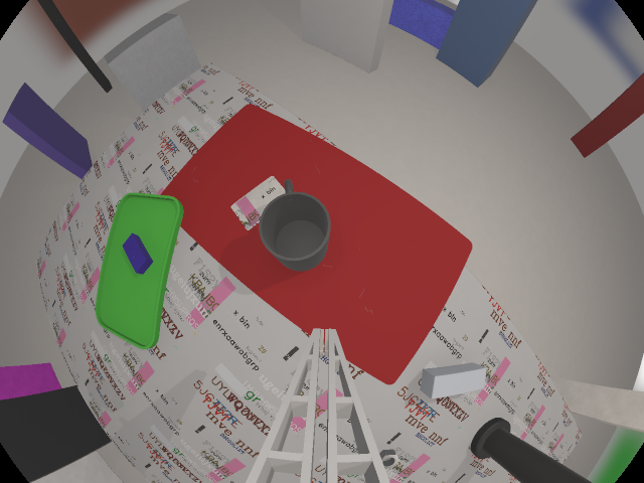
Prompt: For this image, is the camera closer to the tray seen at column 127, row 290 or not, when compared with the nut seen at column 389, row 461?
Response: no

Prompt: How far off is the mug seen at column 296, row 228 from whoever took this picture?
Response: The estimated depth of the mug seen at column 296, row 228 from the camera is 13.7 inches.

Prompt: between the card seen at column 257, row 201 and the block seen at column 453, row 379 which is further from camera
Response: In this photo, of the card seen at column 257, row 201 and the block seen at column 453, row 379, the more distant one is the card.

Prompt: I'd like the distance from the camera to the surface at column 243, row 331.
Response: The z-distance from the camera to the surface at column 243, row 331 is 12.4 inches.

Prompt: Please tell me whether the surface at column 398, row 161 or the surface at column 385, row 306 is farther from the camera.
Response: Ranking the surface at column 398, row 161 and the surface at column 385, row 306 by depth, the farther comes out as the surface at column 398, row 161.

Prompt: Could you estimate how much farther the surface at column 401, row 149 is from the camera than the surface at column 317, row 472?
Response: The front-to-back separation from the surface at column 317, row 472 back to the surface at column 401, row 149 is 34.3 inches.

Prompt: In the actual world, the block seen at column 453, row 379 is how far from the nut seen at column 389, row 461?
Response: The distance of the block seen at column 453, row 379 from the nut seen at column 389, row 461 is about 7.1 inches.

